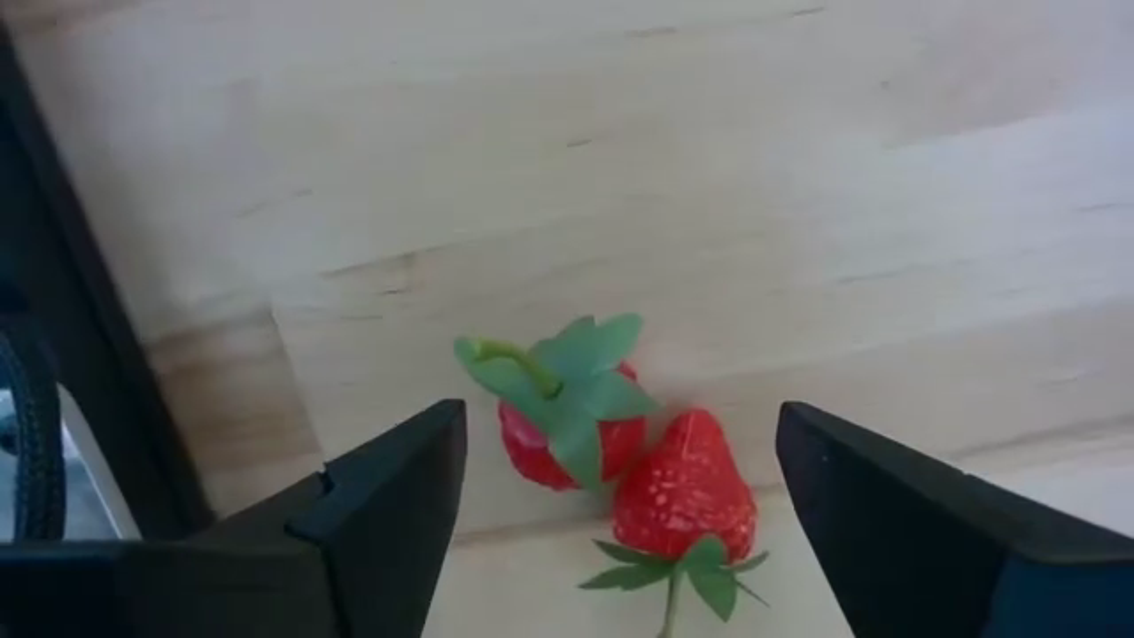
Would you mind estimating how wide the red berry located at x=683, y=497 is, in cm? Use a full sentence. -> The breadth of the red berry located at x=683, y=497 is about 2.8 centimeters.
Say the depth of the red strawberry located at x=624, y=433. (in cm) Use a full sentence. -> The camera sees the red strawberry located at x=624, y=433 at a depth of 12.0 centimeters.
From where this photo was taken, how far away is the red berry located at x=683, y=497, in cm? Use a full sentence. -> The camera sees the red berry located at x=683, y=497 at a depth of 12.1 centimeters.
